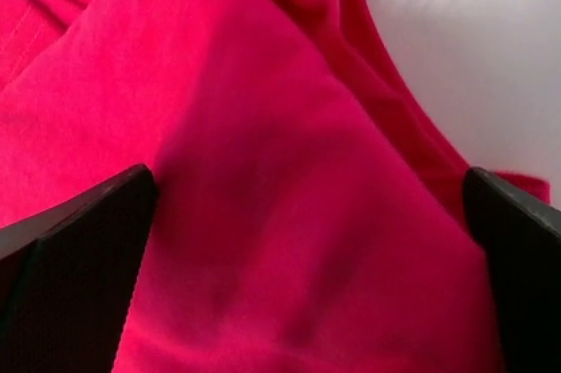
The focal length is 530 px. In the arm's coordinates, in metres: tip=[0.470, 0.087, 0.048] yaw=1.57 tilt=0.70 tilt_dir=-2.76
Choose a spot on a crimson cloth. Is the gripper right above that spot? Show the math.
Crimson cloth: pixel (286, 238)
Spot straight below the gripper: (304, 179)
Gap right in the image: about 0.004 m
Gap up in the image: about -0.006 m
Image right, in the arm's axes = (cos(yaw), sin(yaw)) = (cos(1.57), sin(1.57)) = (0.001, 1.000)
Image up, in the arm's axes = (-sin(yaw), cos(yaw)) = (-1.000, 0.001)
Move = gap right * image right + gap up * image up = 0.004 * (0.001, 1.000) + (-0.006) * (-1.000, 0.001) = (0.006, 0.004) m
Goal = tip + move = (0.470, 0.087) + (0.006, 0.004) = (0.476, 0.091) m
Length of the move = sqrt(0.006^2 + 0.004^2) = 0.007 m
Lined up (within 0.02 m)? 0.007 < 0.02, so yes
